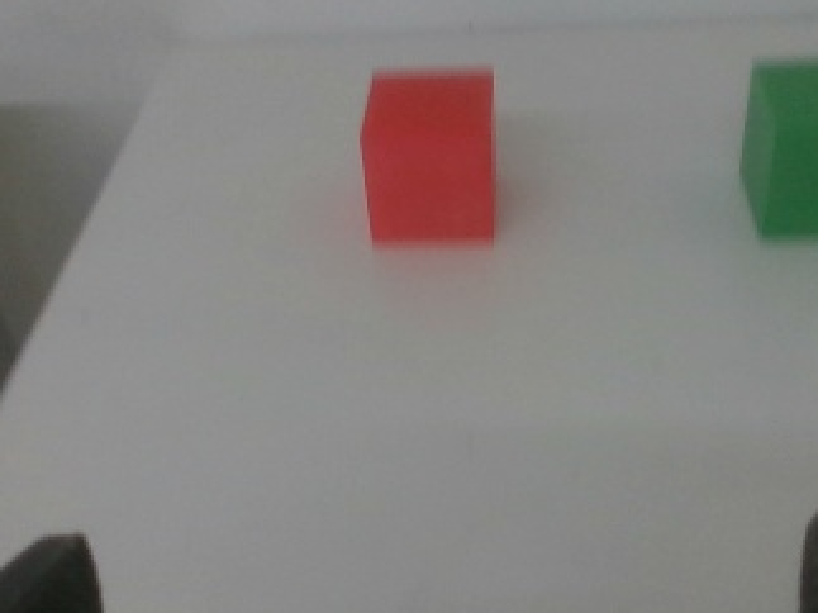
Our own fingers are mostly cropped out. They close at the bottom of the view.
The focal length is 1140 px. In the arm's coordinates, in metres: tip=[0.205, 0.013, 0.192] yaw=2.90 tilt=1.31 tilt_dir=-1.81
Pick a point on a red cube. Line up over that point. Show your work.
Red cube: at (426, 155)
Where the gripper would land: below the picture
Gap right in the picture ~ -0.006 m
Gap up in the picture ~ 0.301 m
Picture right, in the arm's axes = (cos(yaw), sin(yaw)) = (cos(2.90), sin(2.90)) = (-0.971, 0.239)
Picture up, in the arm's axes = (-sin(yaw), cos(yaw)) = (-0.239, -0.971)
Move = gap right * picture right + gap up * picture up = -0.006 * (-0.971, 0.239) + 0.301 * (-0.239, -0.971) = (-0.066, -0.294) m
Goal = tip + move = (0.205, 0.013) + (-0.066, -0.294) = (0.139, -0.281) m
Distance to move = sqrt((-0.066)**2 + (-0.294)**2) = 0.301 m
Lined up already (within 0.02 m)? 0.301 >= 0.02, so no
